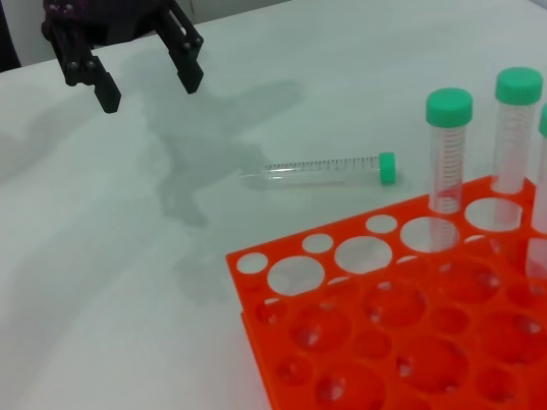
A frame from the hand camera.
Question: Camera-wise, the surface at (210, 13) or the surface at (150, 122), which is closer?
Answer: the surface at (150, 122)

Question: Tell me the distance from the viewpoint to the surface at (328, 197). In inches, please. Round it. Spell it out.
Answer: eighteen inches

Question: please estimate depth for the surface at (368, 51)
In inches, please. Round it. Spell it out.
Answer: twenty-five inches

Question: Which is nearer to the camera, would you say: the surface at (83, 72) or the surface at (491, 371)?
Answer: the surface at (491, 371)

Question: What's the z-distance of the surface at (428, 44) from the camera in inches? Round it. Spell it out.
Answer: twenty-four inches

